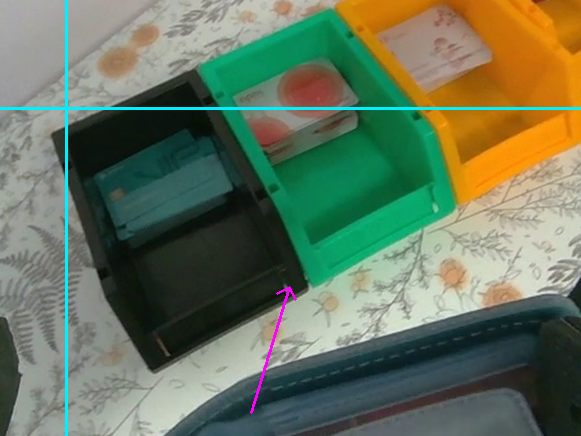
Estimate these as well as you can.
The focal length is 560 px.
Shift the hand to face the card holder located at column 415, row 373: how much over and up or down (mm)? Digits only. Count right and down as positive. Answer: (+25, +10)
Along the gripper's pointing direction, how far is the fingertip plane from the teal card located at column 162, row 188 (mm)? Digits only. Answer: 315
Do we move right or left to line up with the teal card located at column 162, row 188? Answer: left
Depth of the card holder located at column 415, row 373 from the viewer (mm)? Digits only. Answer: 102
